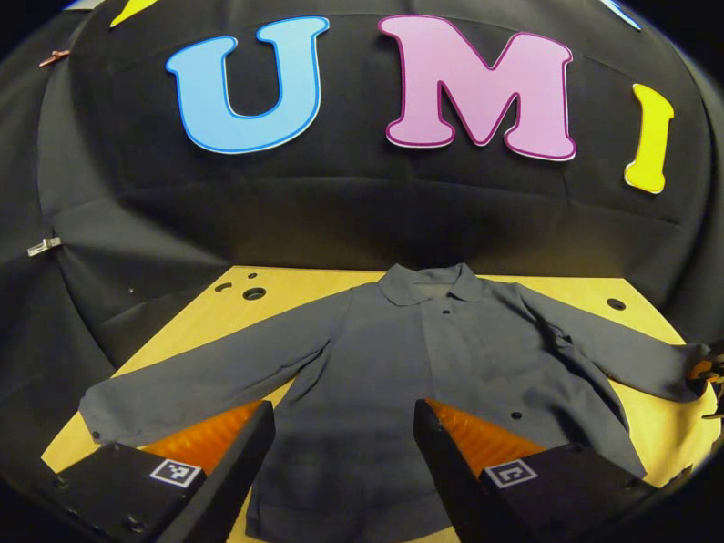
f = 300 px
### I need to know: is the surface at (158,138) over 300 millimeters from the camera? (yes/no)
Yes.

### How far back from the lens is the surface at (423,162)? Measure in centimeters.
46.0 centimeters, roughly.

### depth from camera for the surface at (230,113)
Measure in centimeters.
Looks like 42.2 centimeters.

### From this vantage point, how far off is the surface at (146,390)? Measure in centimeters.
It's 31.2 centimeters away.

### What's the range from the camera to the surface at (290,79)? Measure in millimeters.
381 millimeters or so.

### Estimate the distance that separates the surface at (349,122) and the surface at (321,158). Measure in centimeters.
Straight line: 8.9 centimeters.

